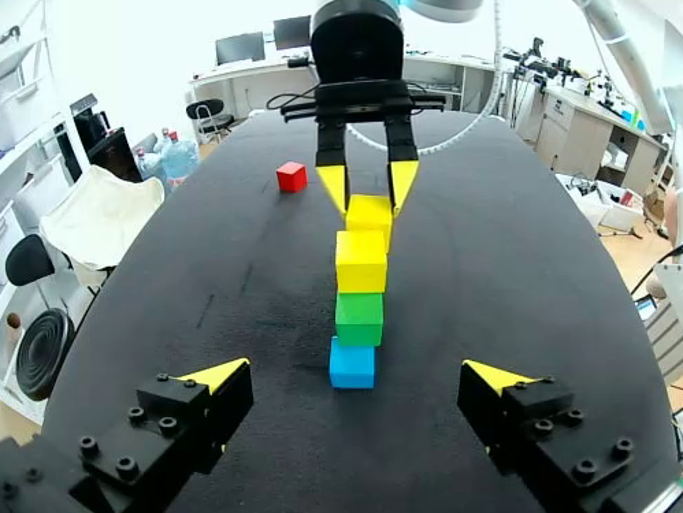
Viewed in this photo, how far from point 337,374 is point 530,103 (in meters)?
2.565

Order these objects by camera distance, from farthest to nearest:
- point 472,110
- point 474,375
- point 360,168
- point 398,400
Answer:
point 472,110
point 360,168
point 398,400
point 474,375

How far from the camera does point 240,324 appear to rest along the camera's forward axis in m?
0.249

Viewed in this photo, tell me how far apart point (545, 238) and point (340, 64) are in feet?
1.033

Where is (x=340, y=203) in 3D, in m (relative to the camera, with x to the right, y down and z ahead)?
(-0.001, -0.038, 0.201)

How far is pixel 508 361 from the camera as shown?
203mm

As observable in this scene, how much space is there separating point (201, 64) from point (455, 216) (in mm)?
3302

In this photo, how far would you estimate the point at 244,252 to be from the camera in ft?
1.036

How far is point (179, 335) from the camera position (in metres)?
0.240

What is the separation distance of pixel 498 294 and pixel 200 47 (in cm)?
348.5

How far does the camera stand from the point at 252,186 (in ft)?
1.375

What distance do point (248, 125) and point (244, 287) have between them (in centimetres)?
53.4

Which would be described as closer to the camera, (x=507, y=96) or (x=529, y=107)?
(x=529, y=107)

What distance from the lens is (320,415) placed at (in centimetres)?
19.0

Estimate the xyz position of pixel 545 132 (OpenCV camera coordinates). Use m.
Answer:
(1.487, -0.928, 1.584)

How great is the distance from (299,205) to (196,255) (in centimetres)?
14.6

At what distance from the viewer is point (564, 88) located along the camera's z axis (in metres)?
1.510

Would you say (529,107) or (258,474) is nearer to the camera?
(258,474)

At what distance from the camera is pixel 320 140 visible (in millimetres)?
212

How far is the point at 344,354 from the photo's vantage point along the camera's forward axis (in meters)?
0.192

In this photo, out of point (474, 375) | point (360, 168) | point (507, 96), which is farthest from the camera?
point (507, 96)

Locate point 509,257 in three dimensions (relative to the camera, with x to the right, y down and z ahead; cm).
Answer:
(19.0, 0.1, 28.6)

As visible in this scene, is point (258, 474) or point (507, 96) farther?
point (507, 96)
